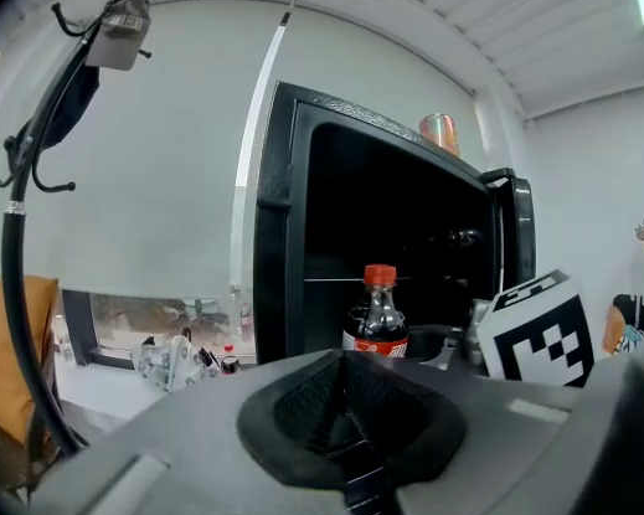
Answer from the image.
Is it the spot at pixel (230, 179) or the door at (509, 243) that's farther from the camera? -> the spot at pixel (230, 179)
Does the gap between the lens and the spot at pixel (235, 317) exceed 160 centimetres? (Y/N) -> N
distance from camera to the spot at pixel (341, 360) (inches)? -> 3.1 inches
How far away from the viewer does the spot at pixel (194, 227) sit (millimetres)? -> 594 millimetres
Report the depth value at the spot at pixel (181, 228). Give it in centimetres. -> 58.1 centimetres
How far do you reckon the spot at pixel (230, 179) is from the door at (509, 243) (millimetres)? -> 806 millimetres
